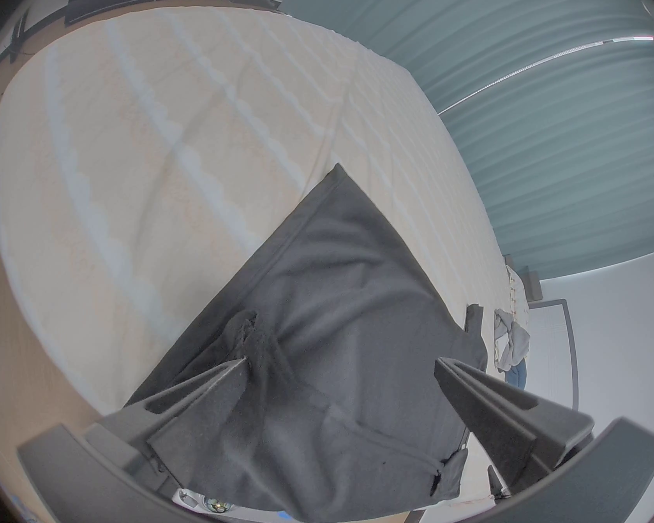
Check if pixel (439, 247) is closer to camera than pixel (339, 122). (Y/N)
N
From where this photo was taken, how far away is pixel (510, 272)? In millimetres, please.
1174 mm
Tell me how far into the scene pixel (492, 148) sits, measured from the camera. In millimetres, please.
1011 mm
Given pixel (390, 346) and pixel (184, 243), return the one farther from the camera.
pixel (390, 346)
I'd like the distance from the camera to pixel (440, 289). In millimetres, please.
326 mm
